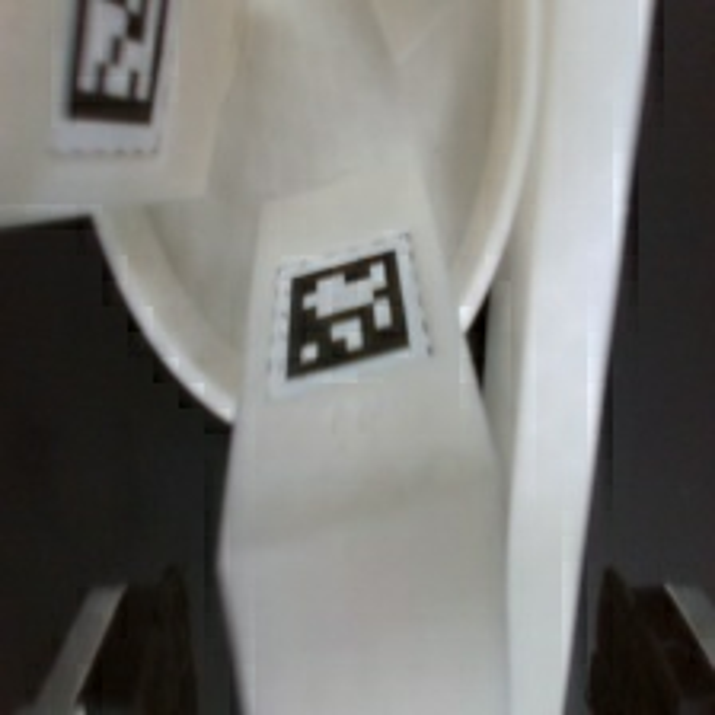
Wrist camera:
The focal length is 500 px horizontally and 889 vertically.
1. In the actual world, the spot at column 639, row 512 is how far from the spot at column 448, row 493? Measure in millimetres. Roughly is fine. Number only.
123
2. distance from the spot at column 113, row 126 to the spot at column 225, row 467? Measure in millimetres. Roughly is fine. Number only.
80
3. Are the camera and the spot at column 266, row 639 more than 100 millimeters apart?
Nope.
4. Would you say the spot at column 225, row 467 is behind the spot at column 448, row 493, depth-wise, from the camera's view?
Yep.
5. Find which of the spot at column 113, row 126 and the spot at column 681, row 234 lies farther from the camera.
spot at column 681, row 234
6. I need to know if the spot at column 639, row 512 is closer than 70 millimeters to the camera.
Nope.
